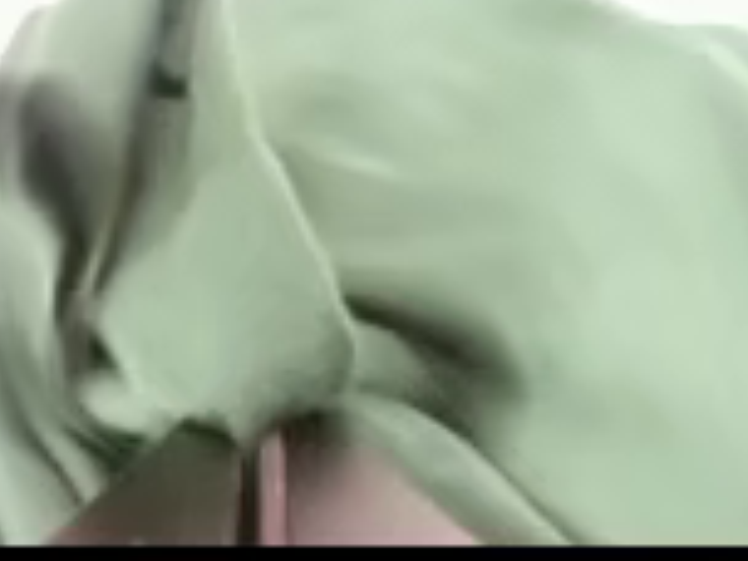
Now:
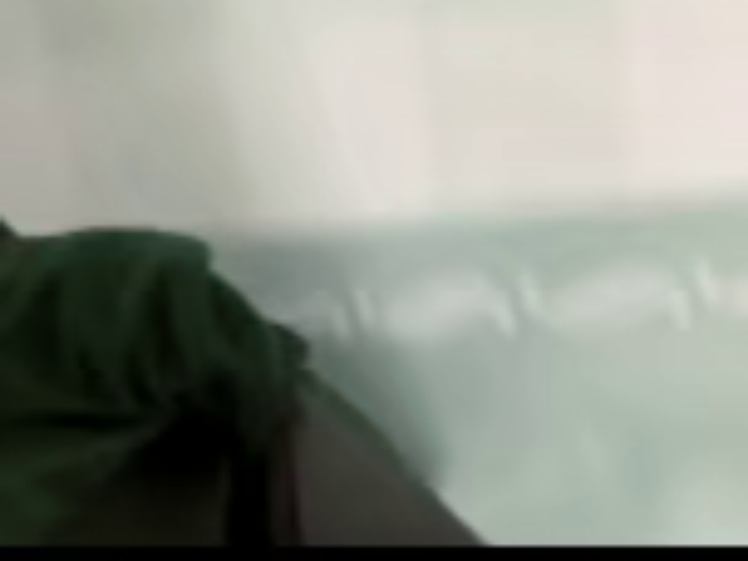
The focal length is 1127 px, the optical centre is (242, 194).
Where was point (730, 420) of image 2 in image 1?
out of view
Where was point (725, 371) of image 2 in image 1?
out of view
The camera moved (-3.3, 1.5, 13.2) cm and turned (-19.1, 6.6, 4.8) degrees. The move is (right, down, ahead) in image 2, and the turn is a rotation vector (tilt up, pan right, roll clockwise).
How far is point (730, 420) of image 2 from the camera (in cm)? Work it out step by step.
In image 1: out of view, so can't triangulate
Depth by eye: about 25.7 cm
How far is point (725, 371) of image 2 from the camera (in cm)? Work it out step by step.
In image 1: out of view, so can't triangulate
Depth by eye: about 25.4 cm
